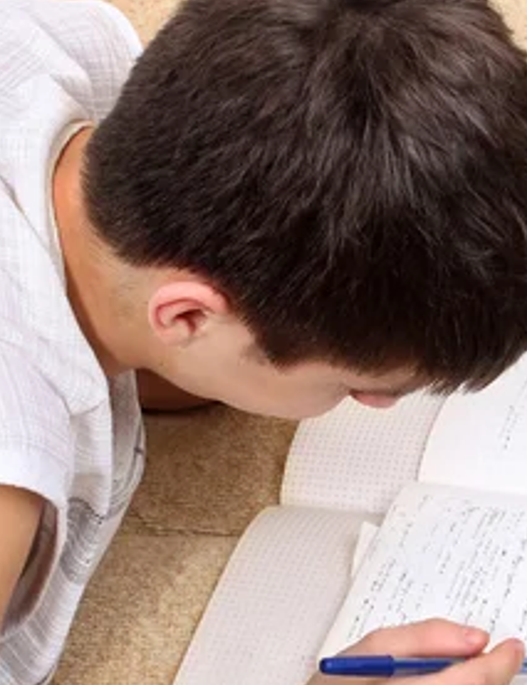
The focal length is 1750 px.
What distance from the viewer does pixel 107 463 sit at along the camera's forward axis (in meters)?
1.13

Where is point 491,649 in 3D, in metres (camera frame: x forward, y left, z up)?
(1.11, -0.15, -0.20)

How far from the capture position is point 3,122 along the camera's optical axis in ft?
3.73

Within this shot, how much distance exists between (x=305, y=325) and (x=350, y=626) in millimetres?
285

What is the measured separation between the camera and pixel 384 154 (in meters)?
0.92

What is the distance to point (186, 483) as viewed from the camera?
4.62 ft

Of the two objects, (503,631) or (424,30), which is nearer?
(424,30)

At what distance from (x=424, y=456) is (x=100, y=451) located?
11.5 inches

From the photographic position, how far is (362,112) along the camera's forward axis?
0.93m

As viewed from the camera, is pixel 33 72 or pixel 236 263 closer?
pixel 236 263

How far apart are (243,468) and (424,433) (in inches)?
6.1

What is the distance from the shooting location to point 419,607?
1168 mm

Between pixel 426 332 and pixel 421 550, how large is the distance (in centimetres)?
29

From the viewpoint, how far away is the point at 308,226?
0.93 m

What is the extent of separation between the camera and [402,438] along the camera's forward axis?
134cm

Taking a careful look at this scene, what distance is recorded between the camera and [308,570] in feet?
4.11

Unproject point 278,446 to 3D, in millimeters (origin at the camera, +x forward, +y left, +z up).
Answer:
(1416, -12, -84)

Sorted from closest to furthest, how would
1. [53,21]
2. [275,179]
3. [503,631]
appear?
[275,179]
[503,631]
[53,21]

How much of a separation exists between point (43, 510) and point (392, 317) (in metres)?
0.24

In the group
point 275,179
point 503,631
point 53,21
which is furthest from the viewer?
point 53,21

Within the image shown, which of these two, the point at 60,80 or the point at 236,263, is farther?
the point at 60,80

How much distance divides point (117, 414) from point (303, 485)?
0.56 ft

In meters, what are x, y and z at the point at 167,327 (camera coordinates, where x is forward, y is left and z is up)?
(1.01, 0.06, 0.01)
